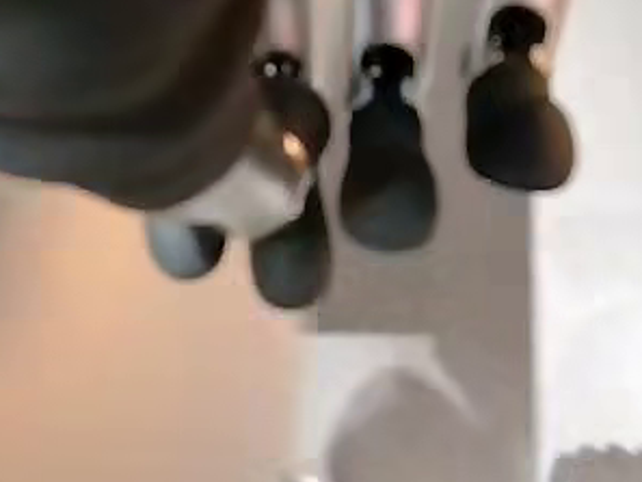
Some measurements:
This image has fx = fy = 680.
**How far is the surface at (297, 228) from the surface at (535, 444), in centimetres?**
56.6

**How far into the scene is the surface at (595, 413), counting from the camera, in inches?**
24.3

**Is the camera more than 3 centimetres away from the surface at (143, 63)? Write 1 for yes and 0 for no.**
1

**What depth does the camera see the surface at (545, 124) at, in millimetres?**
136

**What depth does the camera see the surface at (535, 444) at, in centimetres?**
62.9

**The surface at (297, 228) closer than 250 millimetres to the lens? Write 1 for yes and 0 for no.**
1

